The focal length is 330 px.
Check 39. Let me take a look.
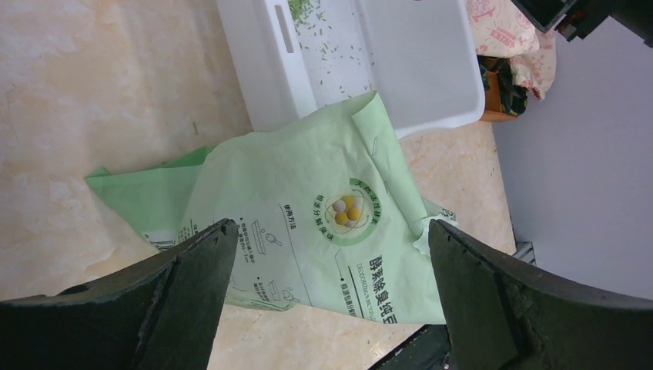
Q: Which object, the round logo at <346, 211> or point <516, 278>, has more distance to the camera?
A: round logo at <346, 211>
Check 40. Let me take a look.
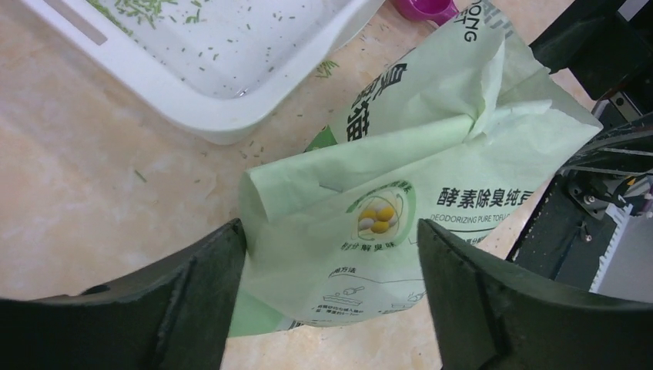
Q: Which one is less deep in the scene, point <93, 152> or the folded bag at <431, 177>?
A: folded bag at <431, 177>
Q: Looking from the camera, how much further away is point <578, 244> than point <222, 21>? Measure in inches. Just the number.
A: 3.4
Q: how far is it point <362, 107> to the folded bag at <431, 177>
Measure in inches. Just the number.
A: 2.4
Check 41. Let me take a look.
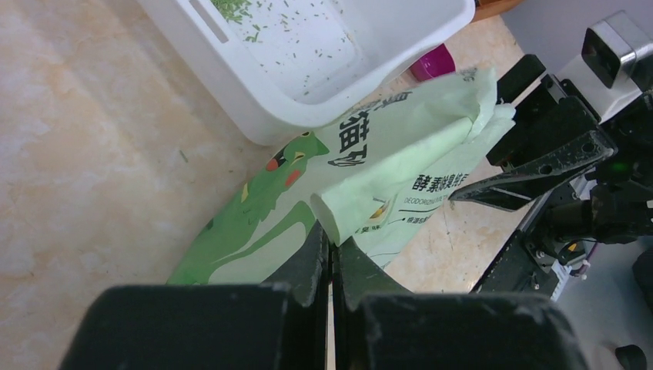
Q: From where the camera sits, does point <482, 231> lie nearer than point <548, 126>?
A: No
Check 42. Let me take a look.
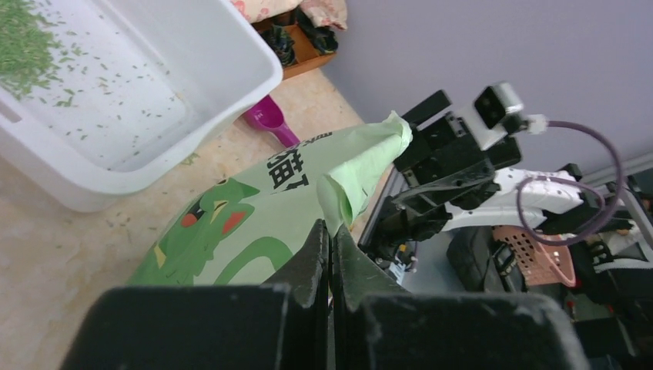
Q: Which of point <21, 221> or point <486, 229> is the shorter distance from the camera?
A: point <21, 221>
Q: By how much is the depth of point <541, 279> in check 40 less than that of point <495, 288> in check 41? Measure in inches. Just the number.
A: 16.2
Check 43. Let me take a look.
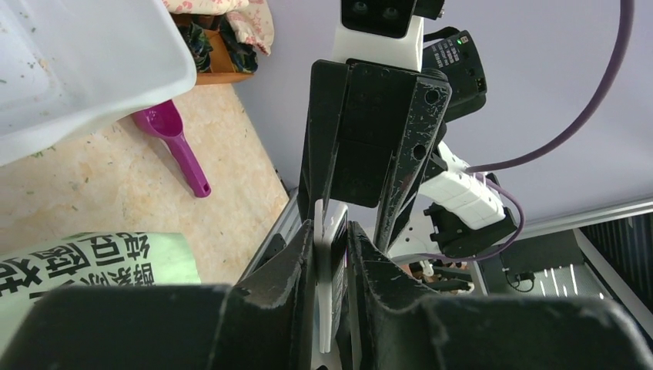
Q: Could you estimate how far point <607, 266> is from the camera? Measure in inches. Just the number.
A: 168.8
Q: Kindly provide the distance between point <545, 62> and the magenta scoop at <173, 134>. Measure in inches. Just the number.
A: 28.4
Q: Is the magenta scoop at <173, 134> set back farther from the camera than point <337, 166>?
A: Yes
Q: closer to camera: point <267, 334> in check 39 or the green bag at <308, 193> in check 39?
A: green bag at <308, 193> in check 39
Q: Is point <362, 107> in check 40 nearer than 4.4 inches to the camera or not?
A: No
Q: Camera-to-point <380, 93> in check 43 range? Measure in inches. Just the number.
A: 8.0
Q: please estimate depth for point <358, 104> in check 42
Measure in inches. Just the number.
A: 35.9
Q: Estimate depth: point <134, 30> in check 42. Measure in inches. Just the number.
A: 19.5
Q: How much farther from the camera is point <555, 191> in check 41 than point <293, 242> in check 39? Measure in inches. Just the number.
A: 14.8
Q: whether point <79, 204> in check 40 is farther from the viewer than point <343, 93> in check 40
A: No
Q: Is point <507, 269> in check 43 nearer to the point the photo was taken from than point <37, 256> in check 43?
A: No
